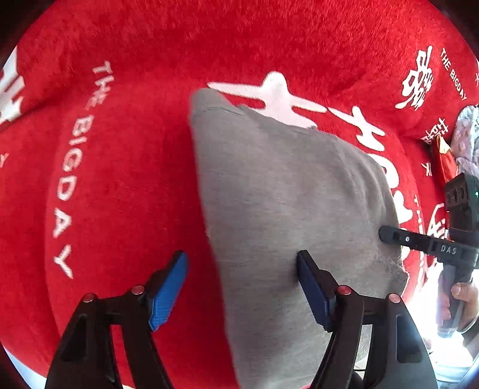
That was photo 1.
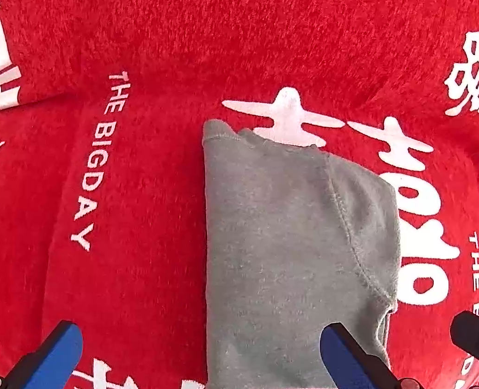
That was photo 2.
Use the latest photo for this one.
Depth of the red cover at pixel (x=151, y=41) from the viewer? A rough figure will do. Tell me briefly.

The depth is 324 millimetres.

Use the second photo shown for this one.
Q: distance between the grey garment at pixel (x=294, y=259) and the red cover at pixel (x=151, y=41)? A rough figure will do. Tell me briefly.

About 315 millimetres.

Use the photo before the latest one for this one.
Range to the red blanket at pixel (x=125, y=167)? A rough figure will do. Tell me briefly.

Maybe 153 millimetres.

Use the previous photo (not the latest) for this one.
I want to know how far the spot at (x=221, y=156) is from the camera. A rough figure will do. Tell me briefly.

Roughly 121 millimetres.

